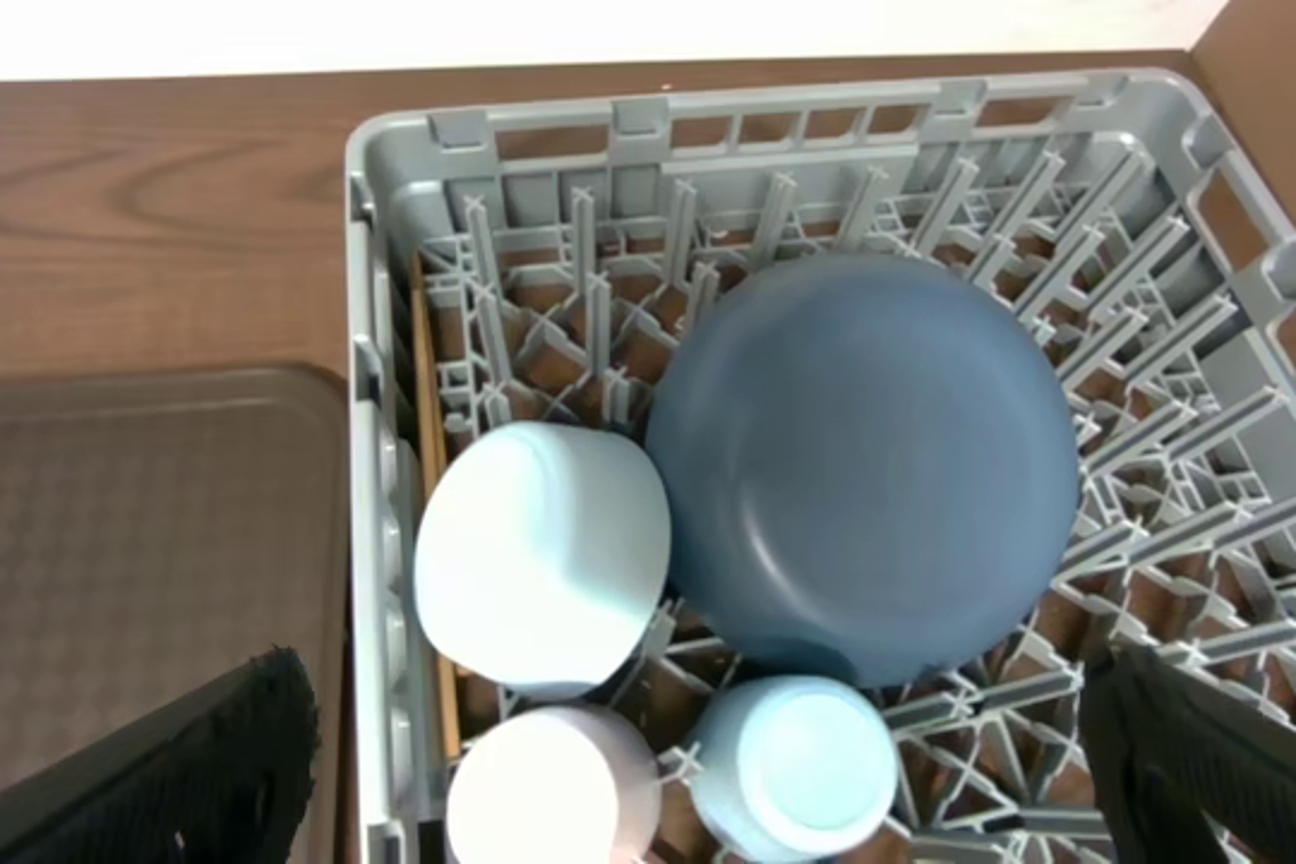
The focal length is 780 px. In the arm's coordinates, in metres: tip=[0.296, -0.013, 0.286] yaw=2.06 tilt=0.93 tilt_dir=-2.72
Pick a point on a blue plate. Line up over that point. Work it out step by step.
Blue plate: at (865, 469)
Going straight down, the gripper lands at: (631, 801)
Offset right in the image ≈ 0.088 m
Offset up in the image ≈ 0.120 m
Image right, in the arm's axes = (cos(yaw), sin(yaw)) = (cos(2.06), sin(2.06)) = (-0.470, 0.883)
Image up, in the arm's axes = (-sin(yaw), cos(yaw)) = (-0.883, -0.470)
Move = offset right * image right + offset up * image up = 0.088 * (-0.470, 0.883) + 0.120 * (-0.883, -0.470) = (-0.147, 0.021) m
Target = tip + move = (0.296, -0.013) + (-0.147, 0.021) = (0.149, 0.008) m
Length of the move = sqrt((-0.147)^2 + 0.021^2) = 0.148 m
Lined up to begin with (within 0.02 m)? 0.148 >= 0.02, so no
